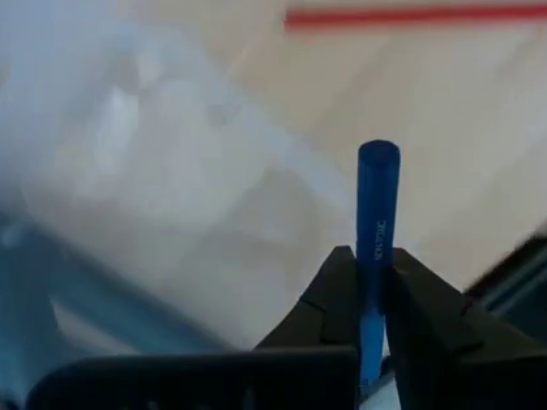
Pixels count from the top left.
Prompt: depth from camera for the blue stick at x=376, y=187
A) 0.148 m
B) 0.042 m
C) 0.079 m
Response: C

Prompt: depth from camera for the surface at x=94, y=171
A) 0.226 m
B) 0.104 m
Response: A

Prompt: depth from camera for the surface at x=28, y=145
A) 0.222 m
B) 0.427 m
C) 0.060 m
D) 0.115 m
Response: A

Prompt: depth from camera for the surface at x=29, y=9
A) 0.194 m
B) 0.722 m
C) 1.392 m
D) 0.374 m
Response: A

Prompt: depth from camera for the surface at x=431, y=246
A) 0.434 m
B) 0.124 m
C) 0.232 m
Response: C

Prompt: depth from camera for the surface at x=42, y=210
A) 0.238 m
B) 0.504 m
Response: A

